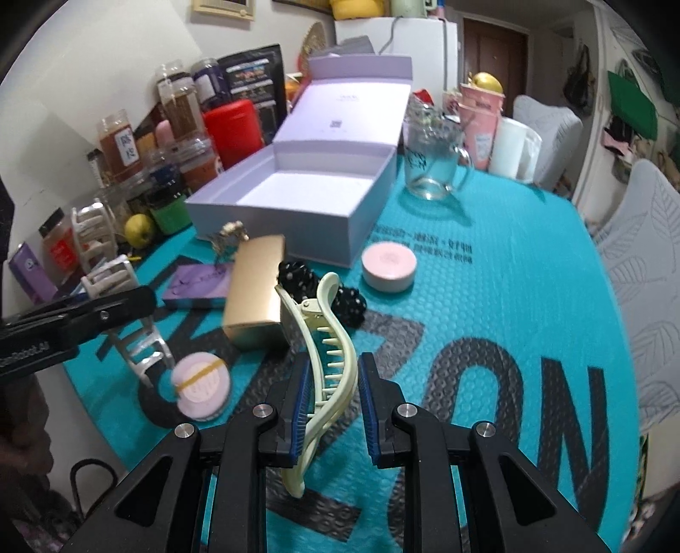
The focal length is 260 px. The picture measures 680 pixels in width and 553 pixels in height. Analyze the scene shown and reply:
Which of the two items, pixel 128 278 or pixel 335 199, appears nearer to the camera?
pixel 128 278

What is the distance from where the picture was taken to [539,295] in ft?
0.688

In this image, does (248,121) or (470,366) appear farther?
(248,121)

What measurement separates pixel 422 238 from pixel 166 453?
0.292 meters

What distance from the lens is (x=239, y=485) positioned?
44 millimetres

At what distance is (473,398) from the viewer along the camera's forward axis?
0.517ft

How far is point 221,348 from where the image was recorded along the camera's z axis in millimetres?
204

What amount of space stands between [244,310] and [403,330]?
123mm

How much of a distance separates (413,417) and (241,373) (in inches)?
6.07

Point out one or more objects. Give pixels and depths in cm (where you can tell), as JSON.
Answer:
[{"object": "gold box", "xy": [255, 294], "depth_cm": 19.2}, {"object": "yellow band", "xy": [202, 375]}, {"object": "glass mug", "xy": [429, 158]}, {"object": "pale yellow hair clip", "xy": [347, 363], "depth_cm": 10.9}, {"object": "black dotted scrunchie", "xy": [349, 306], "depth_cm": 19.7}, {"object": "pink round tin", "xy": [388, 268], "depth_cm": 22.1}]

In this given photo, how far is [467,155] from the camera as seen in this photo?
26.1 cm

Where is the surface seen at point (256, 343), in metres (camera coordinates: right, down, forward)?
(-0.061, 0.041, 0.193)

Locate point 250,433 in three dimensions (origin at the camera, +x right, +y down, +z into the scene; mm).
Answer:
(-24, 41, 64)

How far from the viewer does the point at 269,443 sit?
0.211ft

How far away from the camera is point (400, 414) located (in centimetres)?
7.2

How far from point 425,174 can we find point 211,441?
1.178ft

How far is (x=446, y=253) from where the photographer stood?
261mm
